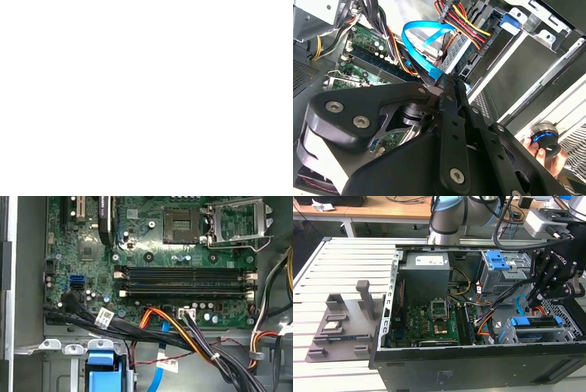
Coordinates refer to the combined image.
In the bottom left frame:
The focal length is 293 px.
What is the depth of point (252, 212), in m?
0.340
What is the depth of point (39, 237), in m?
0.314
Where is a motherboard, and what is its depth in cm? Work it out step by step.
Location: (169, 224)
Edge pixels: (47, 231), (250, 231)
Size in the image = 250 - 47 = 203 px
True size ~ 23.8 cm
Depth = focal length * true size / size in the image = 293 * 23.8 / 203 = 34.4 cm
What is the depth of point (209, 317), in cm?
33.3
